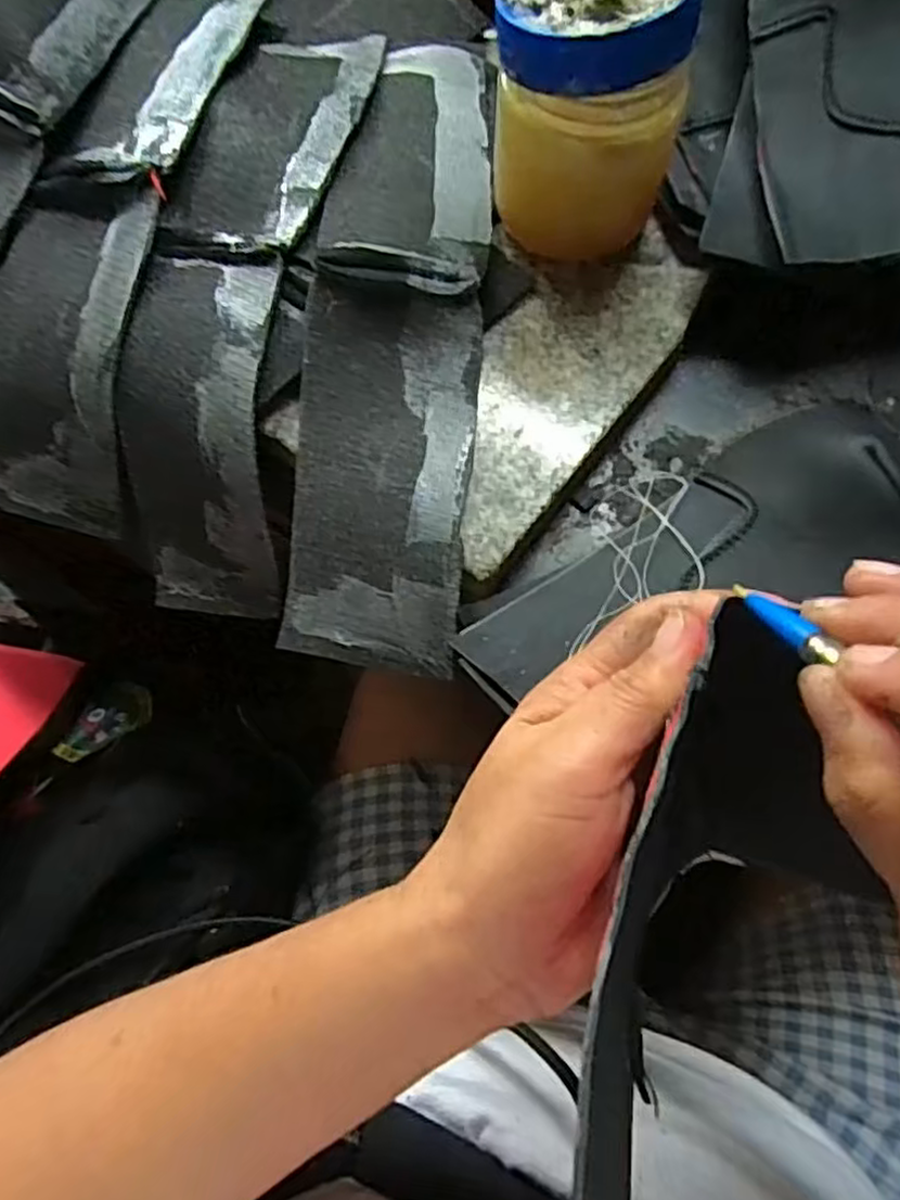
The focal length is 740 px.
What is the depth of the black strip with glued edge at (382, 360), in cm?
32.7
